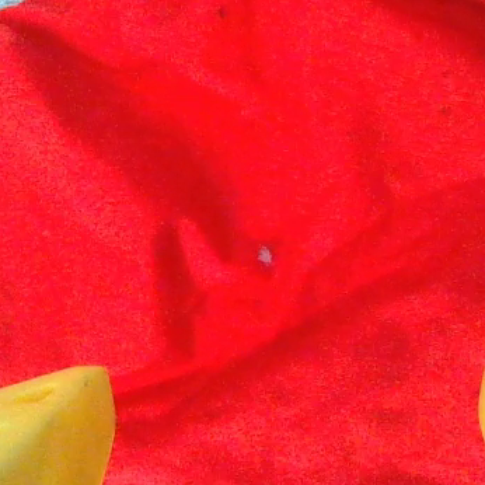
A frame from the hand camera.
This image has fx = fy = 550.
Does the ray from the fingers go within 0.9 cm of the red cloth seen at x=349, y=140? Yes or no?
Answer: no
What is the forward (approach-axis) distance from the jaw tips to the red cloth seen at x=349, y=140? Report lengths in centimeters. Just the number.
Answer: 10.5
